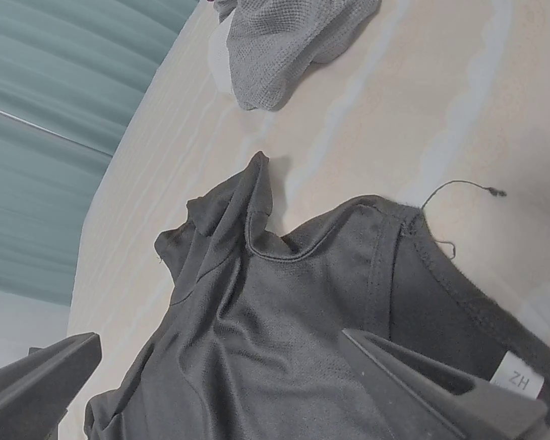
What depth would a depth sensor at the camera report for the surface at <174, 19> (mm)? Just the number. 1007
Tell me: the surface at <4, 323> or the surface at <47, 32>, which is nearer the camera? surface at <47, 32>
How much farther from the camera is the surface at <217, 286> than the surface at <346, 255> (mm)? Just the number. 45
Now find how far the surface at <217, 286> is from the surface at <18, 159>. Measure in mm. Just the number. 1658
